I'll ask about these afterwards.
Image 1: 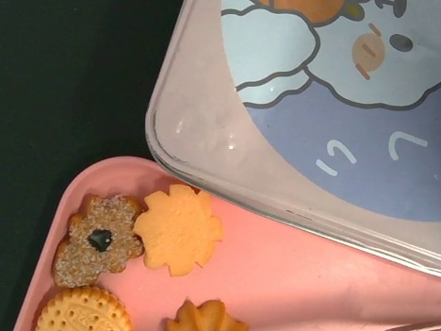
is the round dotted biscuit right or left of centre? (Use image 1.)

left

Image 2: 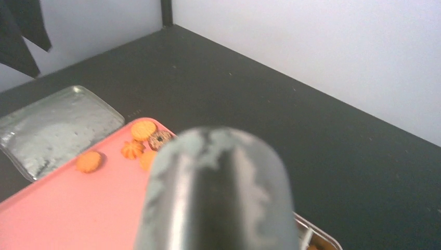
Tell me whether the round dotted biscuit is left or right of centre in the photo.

left

